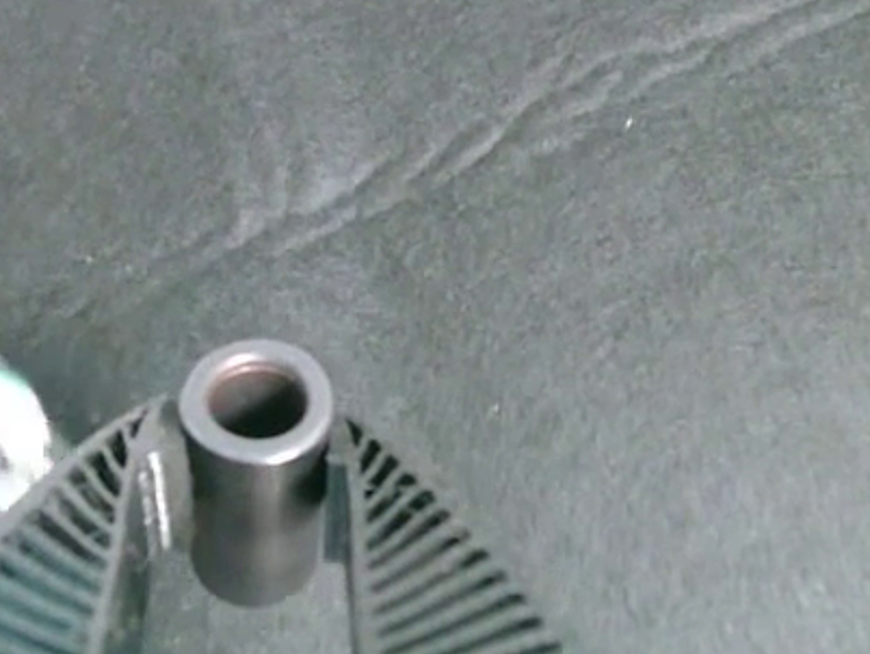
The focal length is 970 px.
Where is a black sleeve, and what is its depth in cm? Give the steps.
Pixel: (245, 531)
Edge pixels: (194, 480), (327, 466)
Span in pixels = sqrt((327 - 194)**2 + (480 - 466)**2) = 134 px
Physical span ~ 1.7 cm
Depth = focal length * physical span / span in pixels = 970 * 1.7 / 134 = 12.3 cm
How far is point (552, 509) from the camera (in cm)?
20.5
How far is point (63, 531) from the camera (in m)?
0.104
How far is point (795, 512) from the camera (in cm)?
20.2
